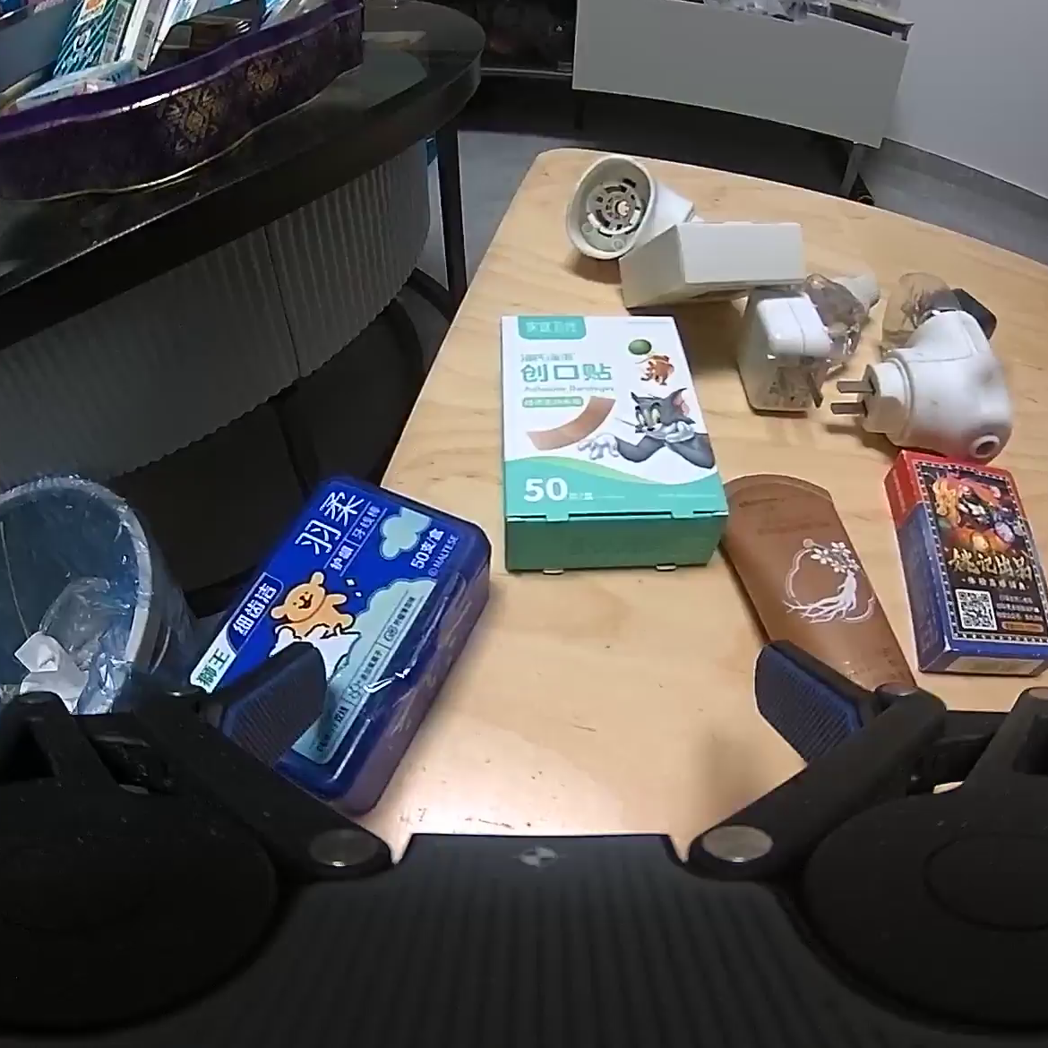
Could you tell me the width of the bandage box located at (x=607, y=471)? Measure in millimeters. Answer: 69 mm.
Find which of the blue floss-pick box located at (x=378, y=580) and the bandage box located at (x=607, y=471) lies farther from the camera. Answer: The bandage box.
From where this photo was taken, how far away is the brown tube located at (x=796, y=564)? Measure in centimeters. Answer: 20.6 cm.
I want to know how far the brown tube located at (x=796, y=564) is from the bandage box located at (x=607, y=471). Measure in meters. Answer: 0.069 m.
